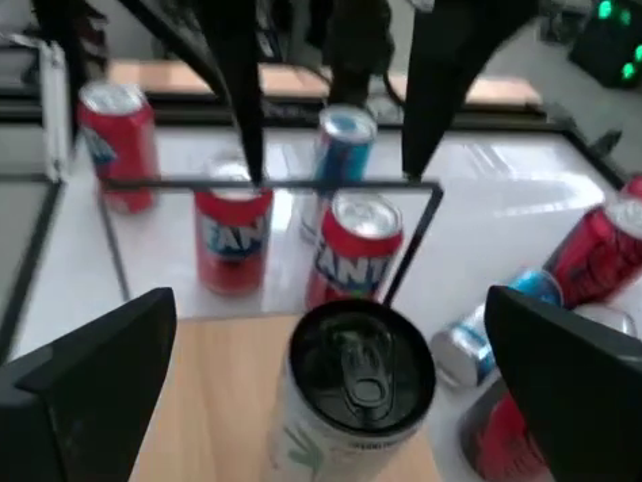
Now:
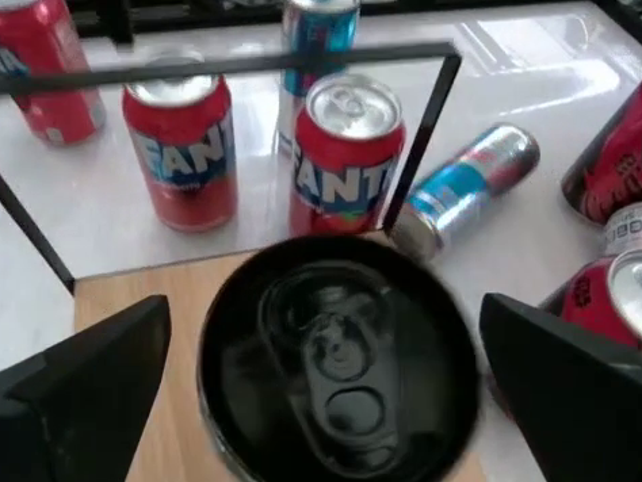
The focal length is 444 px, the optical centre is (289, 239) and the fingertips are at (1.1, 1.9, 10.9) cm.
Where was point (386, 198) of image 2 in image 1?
[385, 283]
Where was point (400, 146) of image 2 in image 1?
[398, 247]
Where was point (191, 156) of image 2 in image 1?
[240, 236]
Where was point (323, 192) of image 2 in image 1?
[338, 274]
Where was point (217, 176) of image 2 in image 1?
[254, 253]
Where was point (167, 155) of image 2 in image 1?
[222, 233]
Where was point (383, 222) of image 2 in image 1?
[382, 302]
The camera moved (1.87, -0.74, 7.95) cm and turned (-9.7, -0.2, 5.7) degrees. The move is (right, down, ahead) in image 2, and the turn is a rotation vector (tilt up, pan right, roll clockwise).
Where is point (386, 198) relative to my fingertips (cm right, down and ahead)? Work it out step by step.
In image 1: (385, 283)
Lens distortion: small
With the camera's turn undone = (385, 283) rotated by (9.7, 0.2, -5.7) degrees = (387, 198)
Parallax in x = 387 − 386 = 1 px, too small to triangulate
Depth ≈ 28.6 cm
Right of the camera = (x − centre x) × depth / focal length = (386 − 289) × 28.6 / 444 = 6.2 cm
Down from the camera = (y − centre y) × depth / focal length = (198 − 239) × 28.6 / 444 = -2.6 cm
Offset = (right, down, depth) − fingertips = (6.2, -2.6, 28.6) − (1.1, 1.9, 10.9) = (5.1, -4.5, 17.7) cm
Between the fingers? no
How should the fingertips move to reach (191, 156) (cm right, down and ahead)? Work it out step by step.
In image 1: (240, 236)
Lens distortion: small
With the camera's turn undone = (240, 236) rotated by (9.7, 0.2, -5.7) degrees = (237, 165)
Parallax in x = 237 − 191 = 46 px
Pixels from centre = 237 − 289 = -52 px
Depth = (focal length × move right − pixels from centre × move ahead) / parallax = (444 × 1.87 − (-52) × 7.95) / 46 = (830.28 − (-413.4)) / 46 = 1243.68 / 46 = 27.0 cm
Right of the camera = (x − centre x) × depth / focal length = (191 − 289) × 27.0 / 444 = -6.0 cm
Down from the camera = (y − centre y) × depth / focal length = (156 − 239) × 27.0 / 444 = -5.0 cm
Offset = (right, down, depth) − fingertips = (-6.0, -5.0, 27.0) − (1.1, 1.9, 10.9) = (-7.1, -6.9, 16.1) cm
Between the fingers? no
